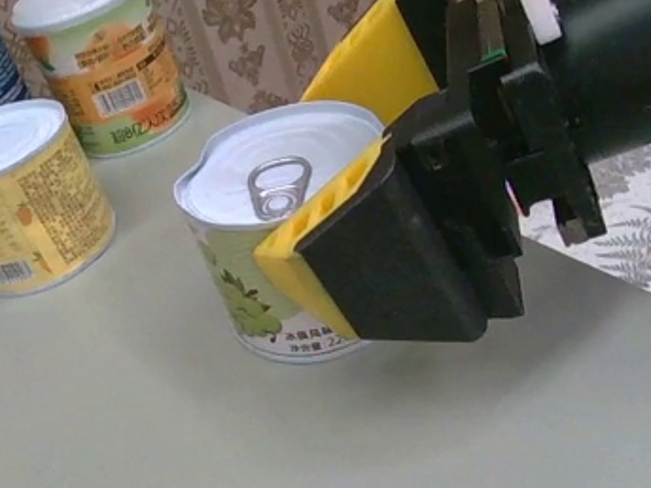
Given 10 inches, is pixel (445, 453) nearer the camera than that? yes
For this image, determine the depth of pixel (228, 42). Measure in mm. 776 millimeters or so.
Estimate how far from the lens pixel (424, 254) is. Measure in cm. Somewhere near 19.0 centimeters.
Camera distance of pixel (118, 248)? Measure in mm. Pixel (118, 248) sits about 347 millimeters away.
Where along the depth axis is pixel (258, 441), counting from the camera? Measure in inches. Depth: 9.3 inches.
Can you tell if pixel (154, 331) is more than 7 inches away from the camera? yes
